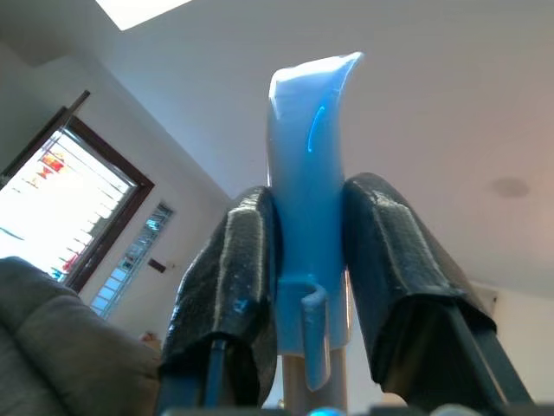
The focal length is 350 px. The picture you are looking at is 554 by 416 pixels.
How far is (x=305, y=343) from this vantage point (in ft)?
0.267

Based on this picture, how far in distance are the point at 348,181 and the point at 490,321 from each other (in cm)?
4.7

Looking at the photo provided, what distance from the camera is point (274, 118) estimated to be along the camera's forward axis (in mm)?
94

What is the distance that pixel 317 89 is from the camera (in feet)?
0.301

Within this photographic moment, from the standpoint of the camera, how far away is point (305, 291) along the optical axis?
0.083m

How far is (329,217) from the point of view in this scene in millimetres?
88

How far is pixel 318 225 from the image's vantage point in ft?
0.285

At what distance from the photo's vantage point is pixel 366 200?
0.269 feet

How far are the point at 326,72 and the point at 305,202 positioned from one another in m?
0.035

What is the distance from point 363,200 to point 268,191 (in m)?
0.025

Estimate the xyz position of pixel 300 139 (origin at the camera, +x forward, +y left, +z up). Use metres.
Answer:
(0.091, -0.006, 0.016)

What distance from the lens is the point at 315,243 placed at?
86 mm

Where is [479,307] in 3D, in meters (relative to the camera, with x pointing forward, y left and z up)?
(0.080, -0.046, -0.024)

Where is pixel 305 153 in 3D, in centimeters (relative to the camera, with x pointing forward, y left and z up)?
(9.1, -0.7, 1.3)

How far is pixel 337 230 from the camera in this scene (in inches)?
3.51
